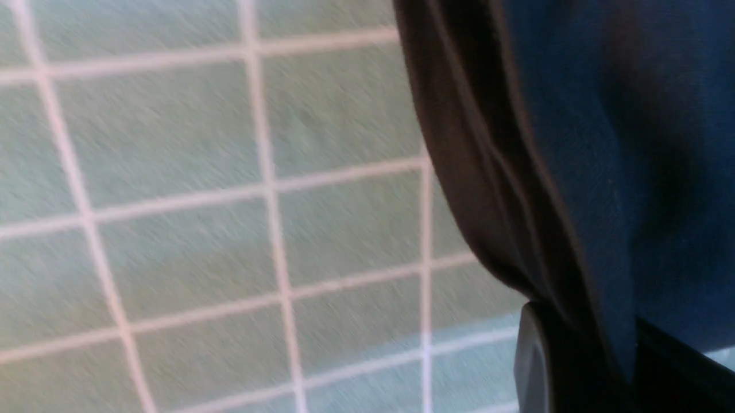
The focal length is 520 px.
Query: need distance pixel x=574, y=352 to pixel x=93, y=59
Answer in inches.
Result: 4.5 inches
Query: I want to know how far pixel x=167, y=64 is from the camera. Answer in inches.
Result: 4.6 inches
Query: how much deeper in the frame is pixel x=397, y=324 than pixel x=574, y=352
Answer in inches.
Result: 3.2 inches
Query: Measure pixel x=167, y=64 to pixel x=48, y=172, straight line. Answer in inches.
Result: 1.5 inches
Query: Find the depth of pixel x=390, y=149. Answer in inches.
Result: 5.7 inches
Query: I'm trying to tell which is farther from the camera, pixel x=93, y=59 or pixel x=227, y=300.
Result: pixel x=227, y=300
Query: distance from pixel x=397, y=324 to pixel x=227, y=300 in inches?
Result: 2.3 inches
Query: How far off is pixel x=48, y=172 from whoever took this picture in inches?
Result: 4.8 inches
